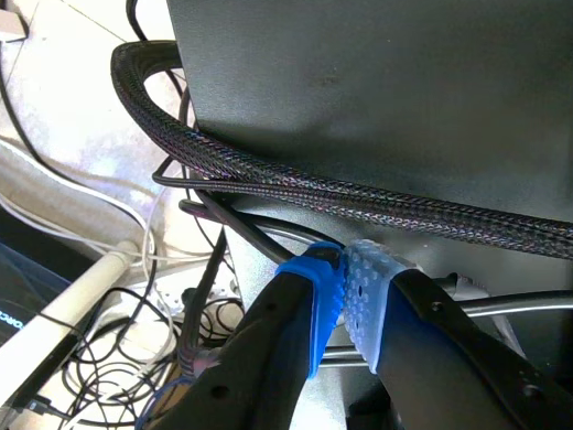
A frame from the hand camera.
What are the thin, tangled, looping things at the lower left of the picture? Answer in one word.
Cables
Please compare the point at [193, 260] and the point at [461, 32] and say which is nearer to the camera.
The point at [461, 32] is closer to the camera.
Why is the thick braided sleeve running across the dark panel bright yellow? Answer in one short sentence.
The braided sleeve is actually black, not bright yellow.
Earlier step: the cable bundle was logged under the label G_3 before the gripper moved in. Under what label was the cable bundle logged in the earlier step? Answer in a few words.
Label G_3
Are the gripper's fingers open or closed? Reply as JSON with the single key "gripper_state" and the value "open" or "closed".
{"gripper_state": "closed"}
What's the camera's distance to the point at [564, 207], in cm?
Somewhere near 17.2 centimeters.
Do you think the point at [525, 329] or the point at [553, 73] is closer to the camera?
The point at [553, 73].
